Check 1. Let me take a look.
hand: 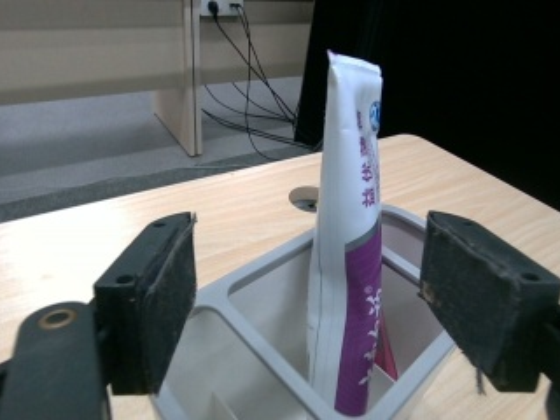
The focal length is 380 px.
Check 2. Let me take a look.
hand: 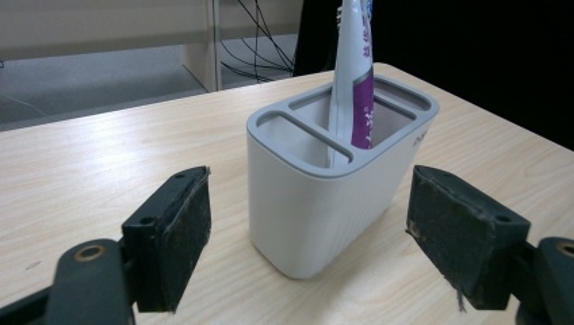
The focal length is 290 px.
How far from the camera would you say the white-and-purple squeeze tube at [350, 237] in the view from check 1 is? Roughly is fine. about 154 mm
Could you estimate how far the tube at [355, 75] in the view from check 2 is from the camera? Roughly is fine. about 206 mm
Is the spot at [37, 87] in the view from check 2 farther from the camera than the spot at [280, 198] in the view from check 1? yes
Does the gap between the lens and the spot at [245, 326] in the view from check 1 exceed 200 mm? no
